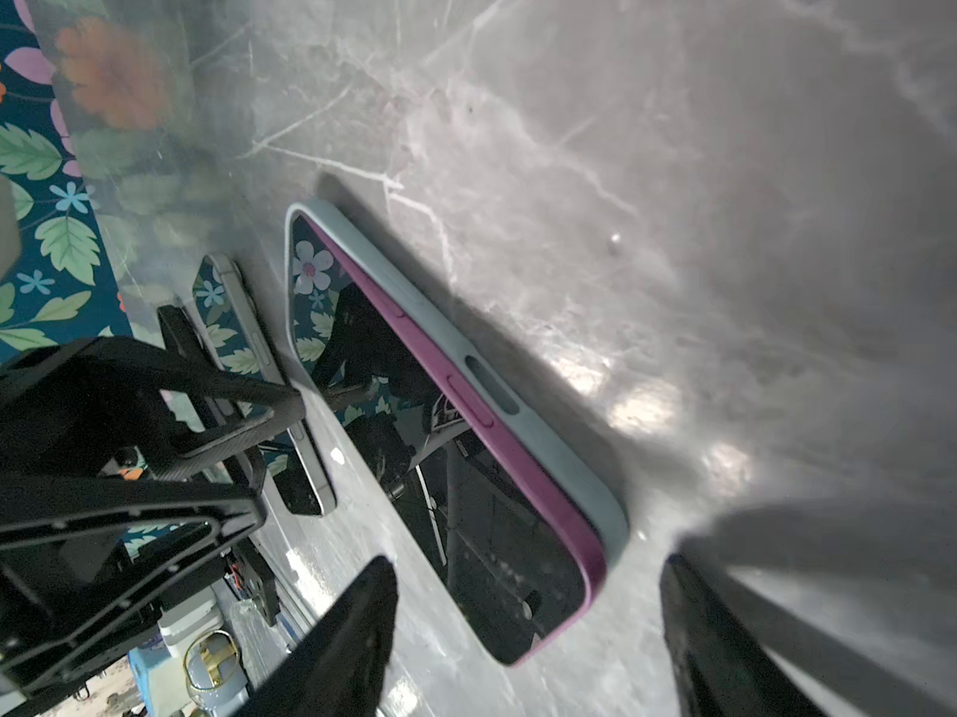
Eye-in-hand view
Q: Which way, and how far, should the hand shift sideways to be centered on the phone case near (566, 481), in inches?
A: 0.5 in to the right.
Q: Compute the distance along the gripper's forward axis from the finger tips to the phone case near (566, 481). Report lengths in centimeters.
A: 1.6 cm.
